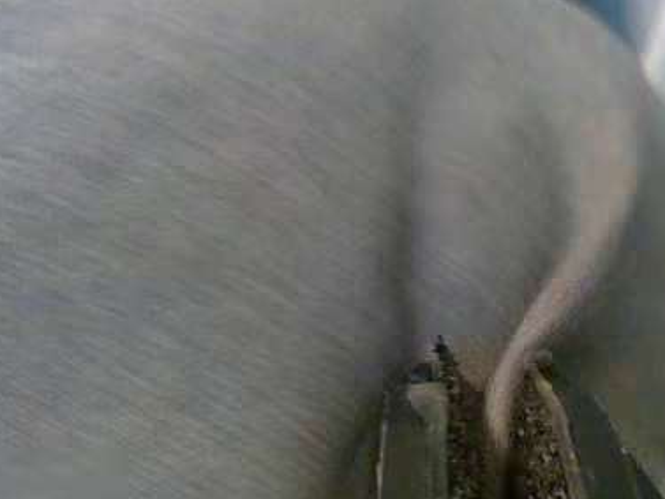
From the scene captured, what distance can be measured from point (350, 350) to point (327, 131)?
36 mm

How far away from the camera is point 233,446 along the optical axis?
9.0 centimetres

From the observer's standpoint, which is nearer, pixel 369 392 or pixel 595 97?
pixel 369 392

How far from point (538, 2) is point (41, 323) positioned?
0.11m

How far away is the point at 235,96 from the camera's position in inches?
4.51

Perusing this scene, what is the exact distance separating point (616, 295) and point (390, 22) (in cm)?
6.3

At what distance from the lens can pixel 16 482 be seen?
90 millimetres

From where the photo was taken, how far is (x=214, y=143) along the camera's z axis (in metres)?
0.11

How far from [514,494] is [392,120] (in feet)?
0.21

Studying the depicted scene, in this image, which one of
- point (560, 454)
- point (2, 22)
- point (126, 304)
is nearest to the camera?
point (560, 454)

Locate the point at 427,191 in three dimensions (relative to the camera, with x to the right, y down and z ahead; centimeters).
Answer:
(1.5, -0.9, 11.5)

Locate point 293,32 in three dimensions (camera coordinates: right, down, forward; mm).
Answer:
(-6, -36, 124)

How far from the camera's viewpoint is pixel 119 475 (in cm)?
8.9

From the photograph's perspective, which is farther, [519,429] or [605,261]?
[605,261]

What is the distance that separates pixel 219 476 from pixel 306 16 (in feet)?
0.26

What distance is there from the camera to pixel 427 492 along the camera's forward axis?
74mm

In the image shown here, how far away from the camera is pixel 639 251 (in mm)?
113

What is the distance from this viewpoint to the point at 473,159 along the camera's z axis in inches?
4.65

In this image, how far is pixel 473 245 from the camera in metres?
0.11

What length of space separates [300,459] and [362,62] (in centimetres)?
6.8

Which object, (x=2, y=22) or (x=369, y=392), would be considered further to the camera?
(x=2, y=22)

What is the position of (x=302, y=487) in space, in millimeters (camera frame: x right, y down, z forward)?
(-4, 30, 89)

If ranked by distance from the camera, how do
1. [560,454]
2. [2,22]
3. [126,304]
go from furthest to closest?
[2,22] > [126,304] > [560,454]
